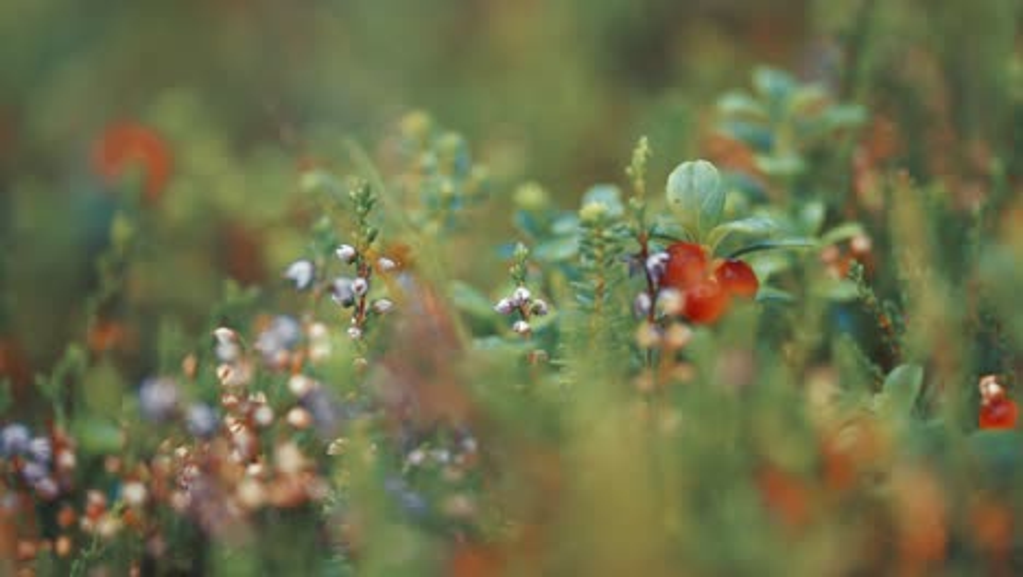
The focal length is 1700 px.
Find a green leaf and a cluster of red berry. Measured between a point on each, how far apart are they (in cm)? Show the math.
Green leaf: at (774, 245), depth ≈ 34.0 cm
Cluster of red berry: at (707, 280), depth ≈ 33.3 cm
Offset in the image plane ≈ 1.6 cm
Depth offset = 34.0 - 33.3 = 0.7 cm
Distance = √(offset in the image plane² + depth offset²) = √(1.6² + 0.7²) = 1.7 cm
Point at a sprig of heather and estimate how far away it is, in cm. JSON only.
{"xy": [521, 296], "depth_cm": 33.3}
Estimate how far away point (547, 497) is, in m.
0.287
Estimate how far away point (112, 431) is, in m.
0.362
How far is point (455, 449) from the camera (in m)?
0.327
